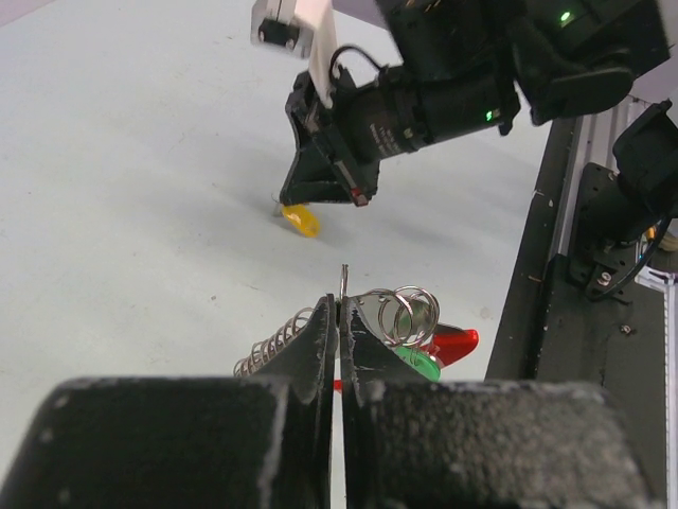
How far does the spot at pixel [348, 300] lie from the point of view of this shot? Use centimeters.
14.0
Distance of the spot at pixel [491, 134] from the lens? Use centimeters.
55.4
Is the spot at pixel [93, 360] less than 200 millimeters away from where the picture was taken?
no
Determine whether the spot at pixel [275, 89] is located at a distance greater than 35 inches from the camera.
no
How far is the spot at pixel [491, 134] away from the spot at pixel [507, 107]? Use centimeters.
29.6
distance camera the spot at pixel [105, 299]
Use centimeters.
34.8
